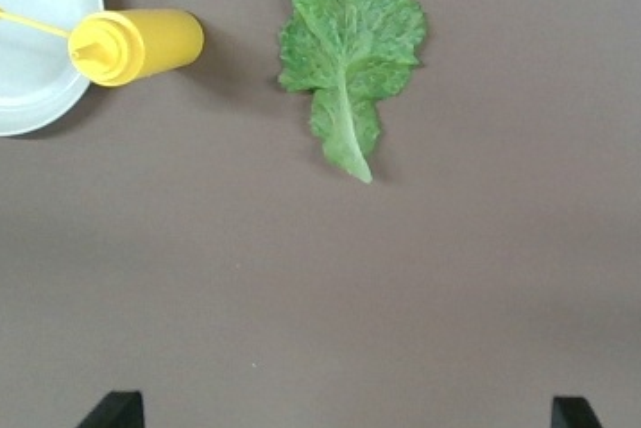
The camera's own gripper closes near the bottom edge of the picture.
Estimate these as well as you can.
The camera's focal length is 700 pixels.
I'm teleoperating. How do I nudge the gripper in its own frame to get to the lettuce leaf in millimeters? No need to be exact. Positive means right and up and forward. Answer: (-23, +117, +412)
